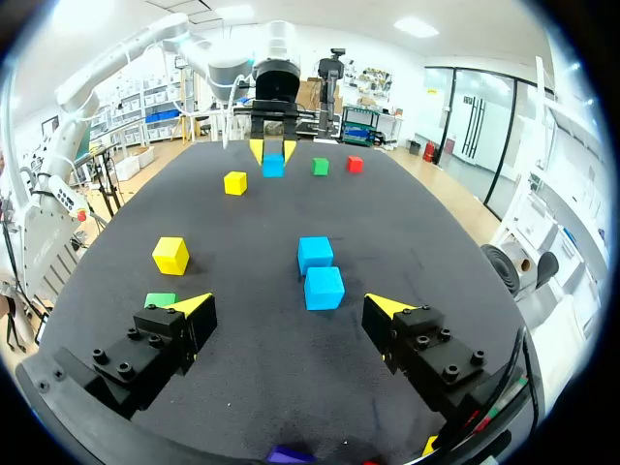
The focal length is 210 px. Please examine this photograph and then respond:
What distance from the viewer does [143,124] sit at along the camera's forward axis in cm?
311.0

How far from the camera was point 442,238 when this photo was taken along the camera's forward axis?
283 mm

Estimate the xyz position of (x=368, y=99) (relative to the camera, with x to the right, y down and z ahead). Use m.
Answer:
(1.551, -2.692, 3.585)

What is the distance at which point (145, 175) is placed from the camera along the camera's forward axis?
2.183 metres

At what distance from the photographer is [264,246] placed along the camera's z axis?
247 mm

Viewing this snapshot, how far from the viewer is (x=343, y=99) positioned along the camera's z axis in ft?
11.888

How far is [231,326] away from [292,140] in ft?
0.864

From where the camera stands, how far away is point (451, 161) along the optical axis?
3136mm

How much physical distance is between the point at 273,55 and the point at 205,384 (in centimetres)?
46.7

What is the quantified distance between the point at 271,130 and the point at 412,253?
4030 mm

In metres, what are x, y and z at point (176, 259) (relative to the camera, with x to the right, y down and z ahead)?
(-0.123, 0.035, 0.184)

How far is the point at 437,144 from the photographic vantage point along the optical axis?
345.2 cm

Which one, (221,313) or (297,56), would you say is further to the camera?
(297,56)

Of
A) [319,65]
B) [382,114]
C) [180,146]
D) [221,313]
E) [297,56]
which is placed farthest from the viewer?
[382,114]

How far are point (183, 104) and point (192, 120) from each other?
204.0 centimetres

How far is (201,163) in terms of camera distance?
0.459 metres

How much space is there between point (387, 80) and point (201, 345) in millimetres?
5008

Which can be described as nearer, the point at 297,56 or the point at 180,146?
the point at 297,56

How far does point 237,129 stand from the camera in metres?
2.865

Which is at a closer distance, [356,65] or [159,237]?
[159,237]

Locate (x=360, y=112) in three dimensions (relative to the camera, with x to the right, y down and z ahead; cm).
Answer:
(132.0, -228.9, 358.1)

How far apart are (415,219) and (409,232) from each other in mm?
53

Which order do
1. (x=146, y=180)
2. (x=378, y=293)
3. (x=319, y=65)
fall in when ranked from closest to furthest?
(x=378, y=293), (x=319, y=65), (x=146, y=180)
